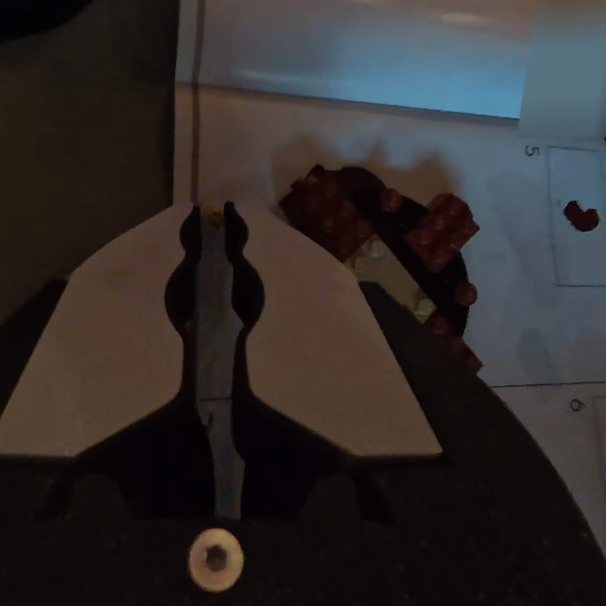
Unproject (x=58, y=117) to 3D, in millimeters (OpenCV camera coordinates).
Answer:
(-75, -57, 125)

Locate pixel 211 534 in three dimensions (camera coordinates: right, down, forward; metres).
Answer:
(-0.011, 0.025, 0.055)

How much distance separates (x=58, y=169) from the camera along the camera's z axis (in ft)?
0.409

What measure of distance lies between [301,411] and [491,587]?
0.028 metres

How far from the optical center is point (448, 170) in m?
0.179

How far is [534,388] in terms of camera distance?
0.620 ft

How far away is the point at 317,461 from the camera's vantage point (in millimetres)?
70

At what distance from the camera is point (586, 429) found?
197 millimetres

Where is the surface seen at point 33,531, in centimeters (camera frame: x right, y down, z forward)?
(-3.1, 2.5, 5.1)

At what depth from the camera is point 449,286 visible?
0.553 ft

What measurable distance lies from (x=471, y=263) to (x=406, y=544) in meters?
0.139

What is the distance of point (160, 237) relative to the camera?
0.333 feet

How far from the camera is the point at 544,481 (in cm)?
7.1

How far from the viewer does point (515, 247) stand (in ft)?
0.619
